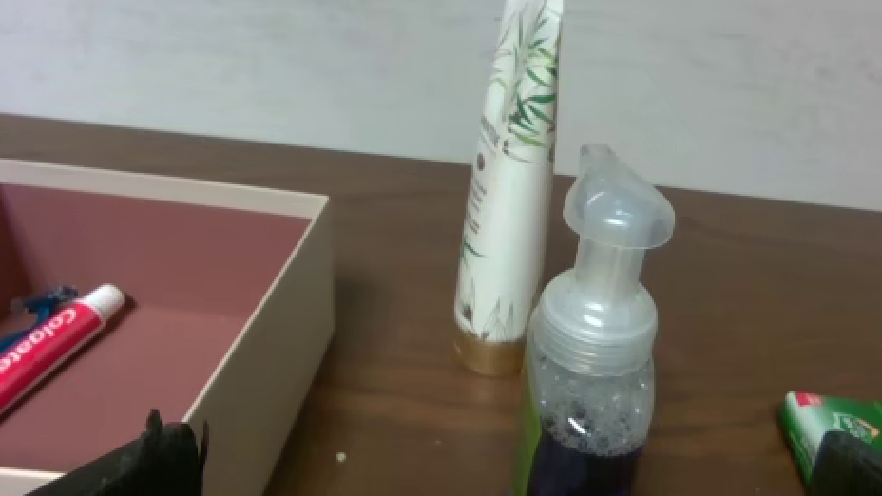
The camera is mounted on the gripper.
[request] Scanning the camera image from right to left, does the green soap pack located at (x=816, y=415) show up later than the gripper?
[reply] no
[request] Would a small leftward step of the gripper, as seen by the wrist camera, shrink its side-to-side gap to the green soap pack located at (x=816, y=415)?
[reply] no
